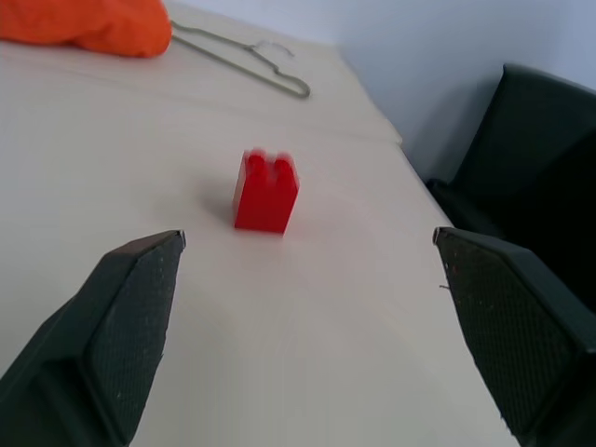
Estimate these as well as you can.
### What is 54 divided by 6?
Nine

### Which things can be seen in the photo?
There is a small red block, an orange-red item, a metal hanger-like wire, a pale table, a black object at the right, and two dark gripper fingers.

### Hey, which is nearer the camera, point column 522, row 292 or the red cube @ column 265, row 191?
The closer one is point column 522, row 292.

### Which sits further from the lens, point column 535, row 88 or point column 209, row 226?
Farther: point column 535, row 88

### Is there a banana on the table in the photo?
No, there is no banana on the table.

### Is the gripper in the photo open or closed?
The gripper is open, with its two fingers spread apart.

